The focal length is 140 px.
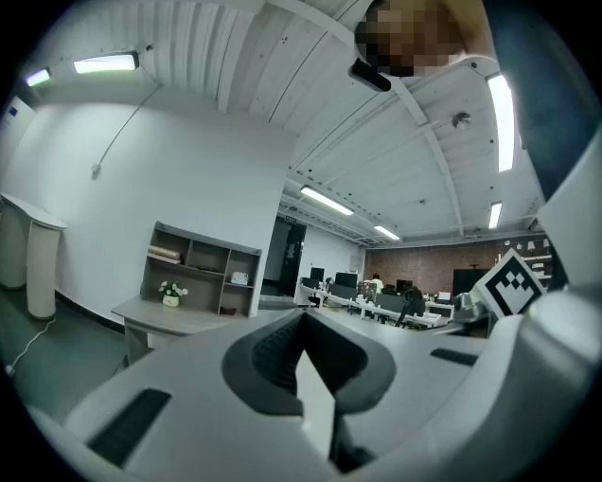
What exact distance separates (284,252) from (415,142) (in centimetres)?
410.5

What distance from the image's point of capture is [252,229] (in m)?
1.21

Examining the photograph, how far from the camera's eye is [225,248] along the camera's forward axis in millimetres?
1081

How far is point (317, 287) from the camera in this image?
3.31 m

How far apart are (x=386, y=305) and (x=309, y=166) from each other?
7.944ft

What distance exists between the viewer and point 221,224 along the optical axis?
107.7 cm

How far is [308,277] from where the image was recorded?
399.5 cm

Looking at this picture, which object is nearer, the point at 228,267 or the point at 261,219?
the point at 228,267

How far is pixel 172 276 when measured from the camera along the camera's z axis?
2.802ft

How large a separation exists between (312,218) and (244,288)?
10.379ft

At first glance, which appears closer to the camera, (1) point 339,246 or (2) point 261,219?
(2) point 261,219

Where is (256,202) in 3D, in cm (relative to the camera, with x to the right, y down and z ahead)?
(-40.8, -35.4, 124.4)

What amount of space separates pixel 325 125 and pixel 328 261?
3.70 meters

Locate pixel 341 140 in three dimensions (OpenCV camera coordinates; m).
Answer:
(0.491, -1.236, 1.513)

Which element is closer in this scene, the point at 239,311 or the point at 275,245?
the point at 239,311

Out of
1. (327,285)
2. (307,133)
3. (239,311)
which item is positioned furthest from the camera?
(327,285)

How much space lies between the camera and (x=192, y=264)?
3.088 ft

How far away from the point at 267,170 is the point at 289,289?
3.41m

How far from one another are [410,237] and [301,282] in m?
3.77

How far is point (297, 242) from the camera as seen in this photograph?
13.904 ft

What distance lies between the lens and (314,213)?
347.1cm

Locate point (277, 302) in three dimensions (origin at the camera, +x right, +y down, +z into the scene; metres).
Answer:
(-0.631, 1.672, 3.665)

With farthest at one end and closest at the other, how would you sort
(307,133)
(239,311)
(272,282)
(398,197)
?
(272,282), (398,197), (307,133), (239,311)
